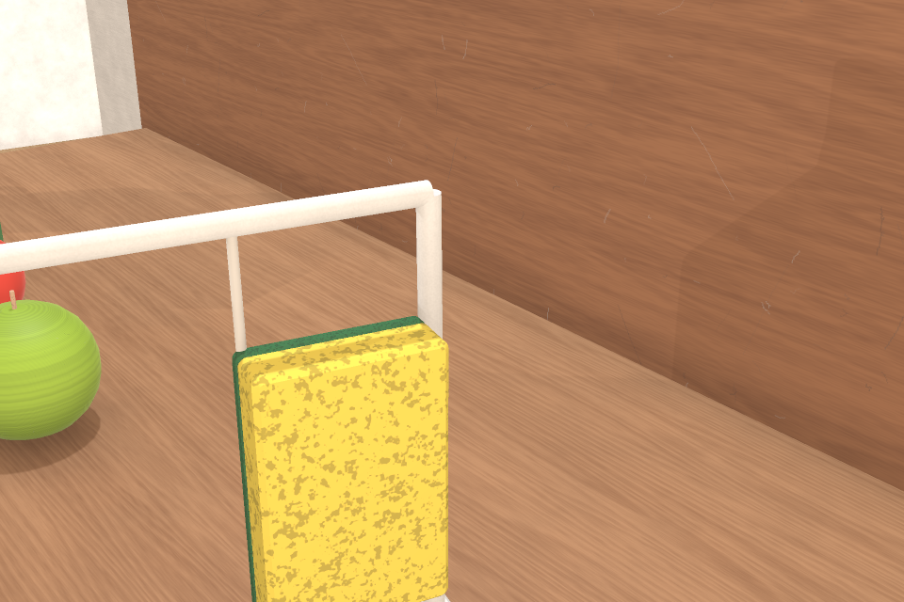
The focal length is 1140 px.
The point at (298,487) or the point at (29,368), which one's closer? The nearer one is the point at (298,487).
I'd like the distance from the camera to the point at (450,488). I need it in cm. Approximately 58.6cm.
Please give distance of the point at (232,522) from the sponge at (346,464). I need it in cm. Somewhere around 19.4cm.
